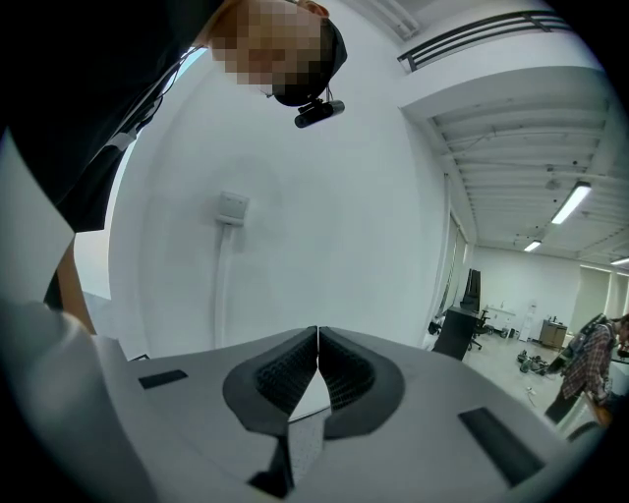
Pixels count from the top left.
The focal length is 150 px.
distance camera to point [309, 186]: 51 cm
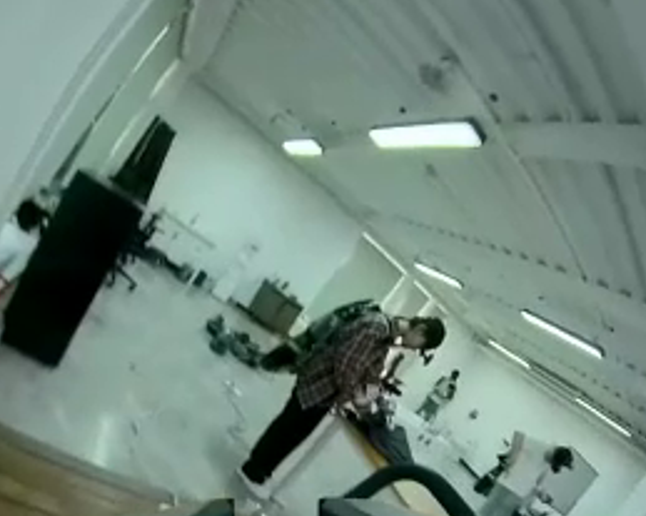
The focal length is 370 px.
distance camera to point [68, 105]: 132 cm
